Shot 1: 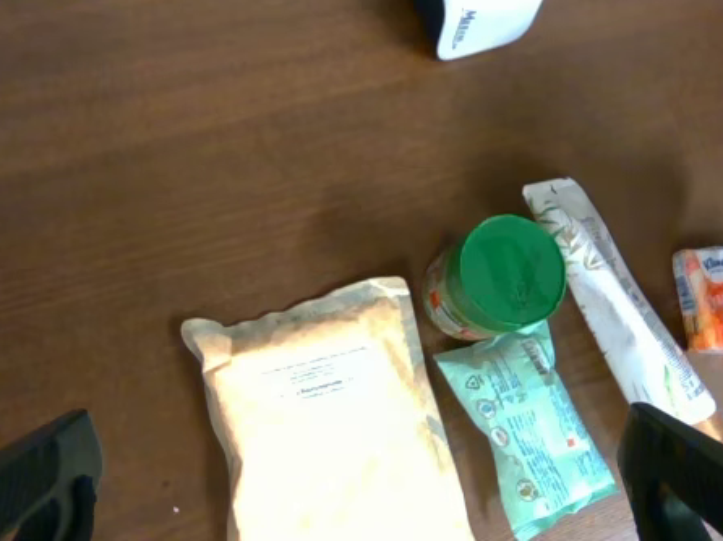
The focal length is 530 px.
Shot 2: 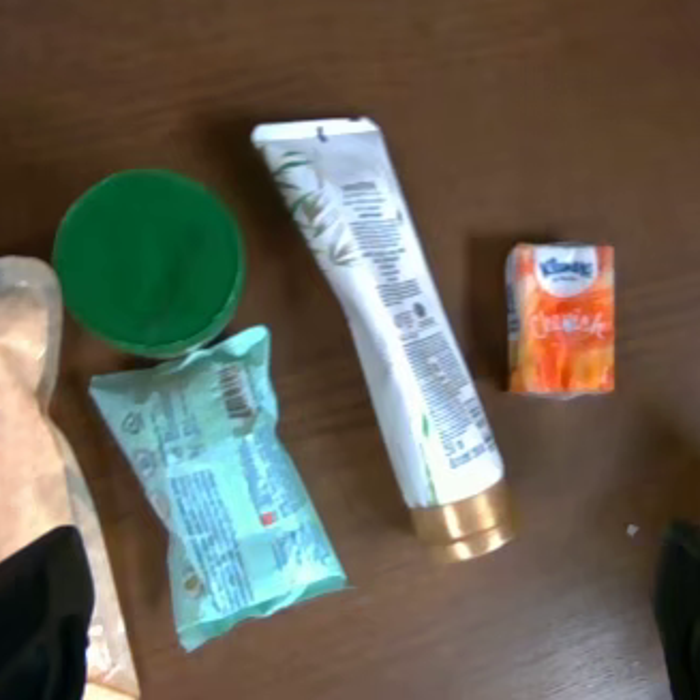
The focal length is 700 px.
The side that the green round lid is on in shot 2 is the left.
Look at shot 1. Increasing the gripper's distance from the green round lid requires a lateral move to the left.
